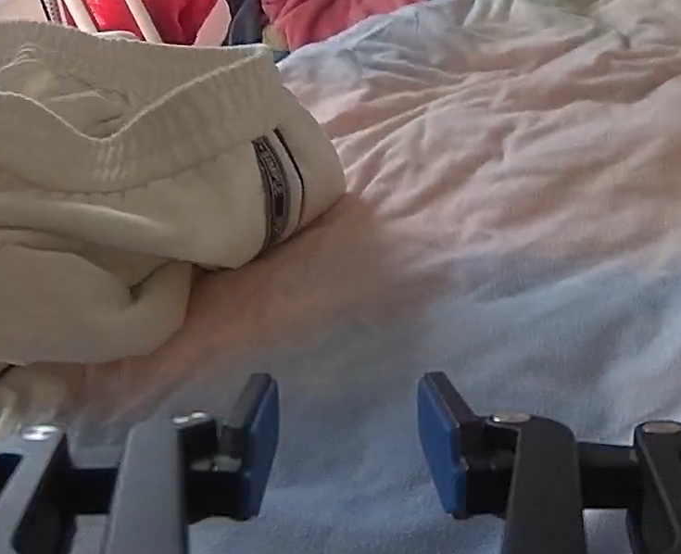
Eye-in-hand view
depth diff the surface at (97, 176) - the surface at (321, 498) - 0.092 m
depth diff the surface at (296, 132) - the surface at (677, 147) - 0.048 m
depth diff the surface at (125, 252) - the surface at (371, 345) - 0.042 m
the surface at (97, 176)–the surface at (321, 498) distance - 0.185 m
Distance (the surface at (125, 252), the surface at (677, 147)) - 0.270 m
3D distance between the surface at (566, 167) and the surface at (371, 345) - 0.136 m
camera-to-surface at (566, 167) distance - 0.323 m
